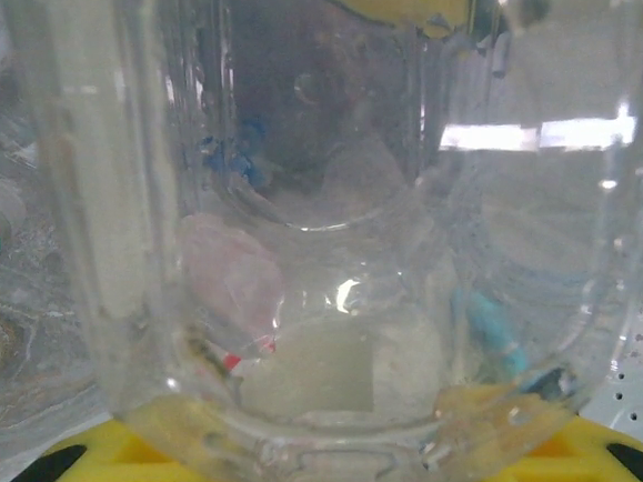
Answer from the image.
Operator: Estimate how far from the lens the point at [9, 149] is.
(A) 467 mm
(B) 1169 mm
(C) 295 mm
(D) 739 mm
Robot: C
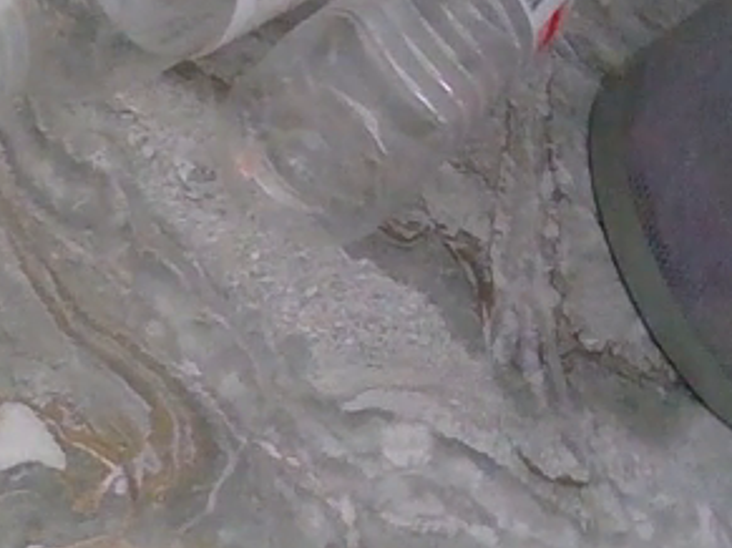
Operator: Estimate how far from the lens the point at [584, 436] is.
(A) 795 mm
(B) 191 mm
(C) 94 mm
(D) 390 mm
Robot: D
